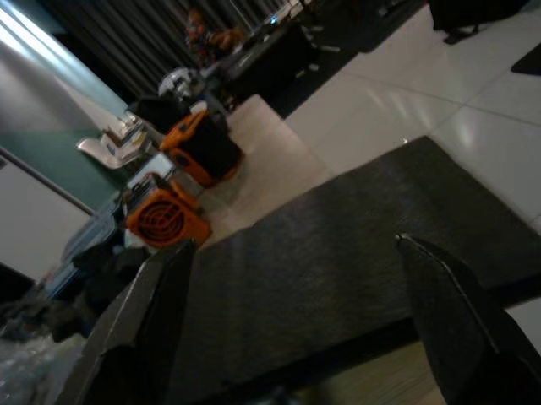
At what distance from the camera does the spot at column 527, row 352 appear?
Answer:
2.5 inches
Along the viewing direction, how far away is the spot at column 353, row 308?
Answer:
7.2 inches
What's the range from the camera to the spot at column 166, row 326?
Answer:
3.1 inches
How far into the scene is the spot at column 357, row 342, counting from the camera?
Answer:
6.7 inches
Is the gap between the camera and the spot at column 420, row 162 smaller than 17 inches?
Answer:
yes
